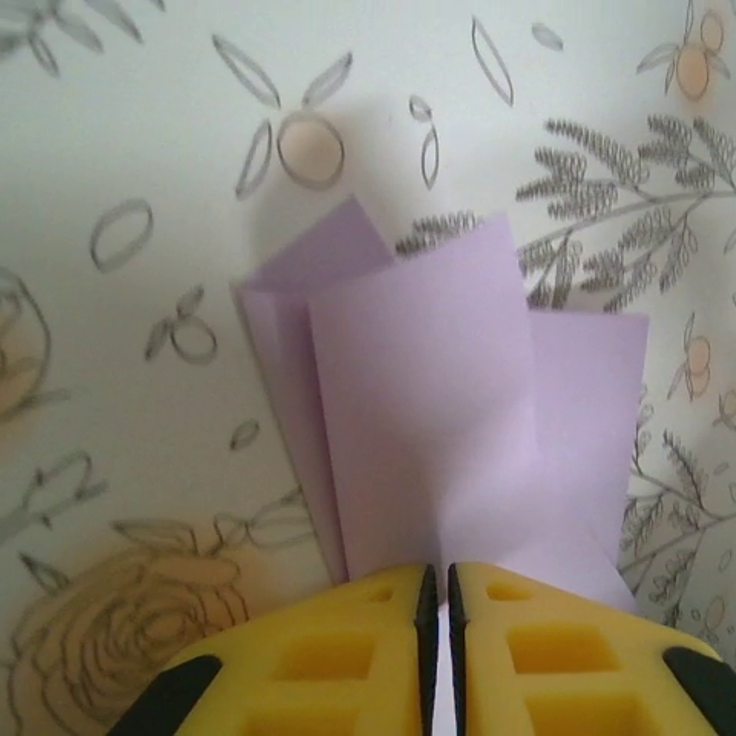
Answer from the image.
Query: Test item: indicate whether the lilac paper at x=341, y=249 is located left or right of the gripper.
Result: Left
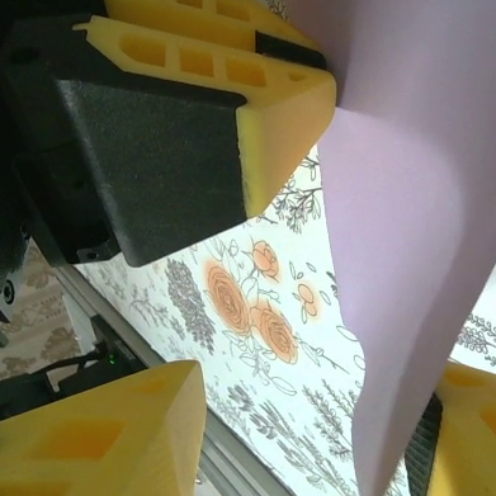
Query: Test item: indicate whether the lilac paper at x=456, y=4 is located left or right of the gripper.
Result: Right
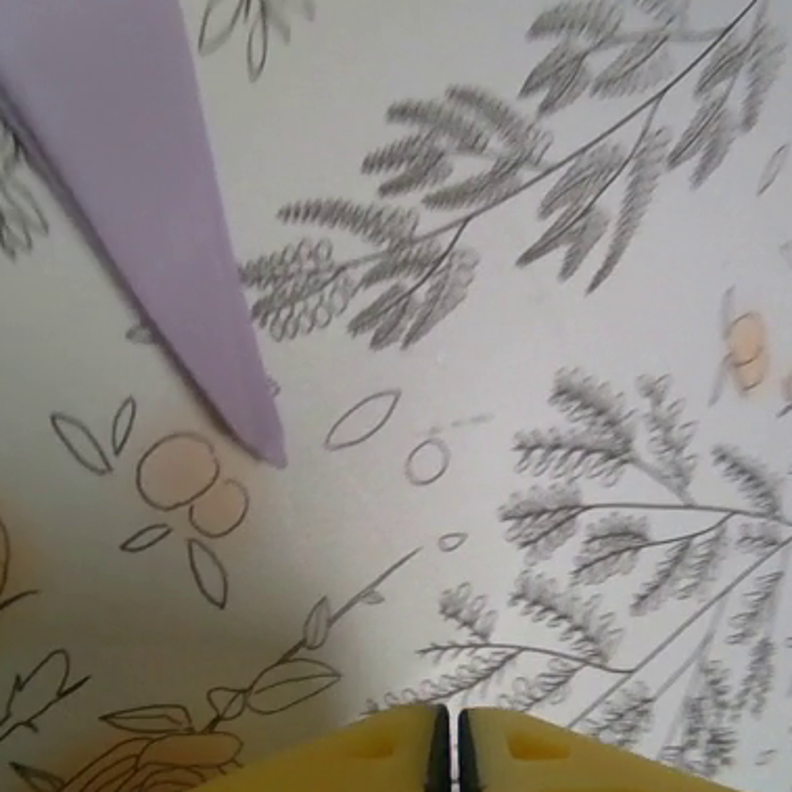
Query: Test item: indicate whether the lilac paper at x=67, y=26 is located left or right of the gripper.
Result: Left
